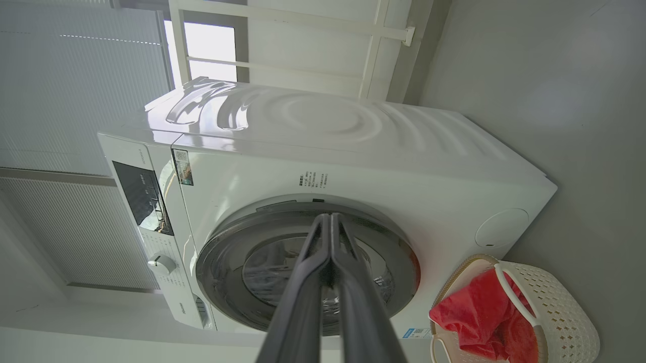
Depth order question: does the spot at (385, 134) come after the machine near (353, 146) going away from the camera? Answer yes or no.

Yes

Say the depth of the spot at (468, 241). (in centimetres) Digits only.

51.3

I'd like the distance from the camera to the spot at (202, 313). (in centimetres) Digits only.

64.2

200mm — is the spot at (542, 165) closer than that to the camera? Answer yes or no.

No

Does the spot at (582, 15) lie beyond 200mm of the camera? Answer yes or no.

Yes

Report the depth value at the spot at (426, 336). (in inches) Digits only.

29.6

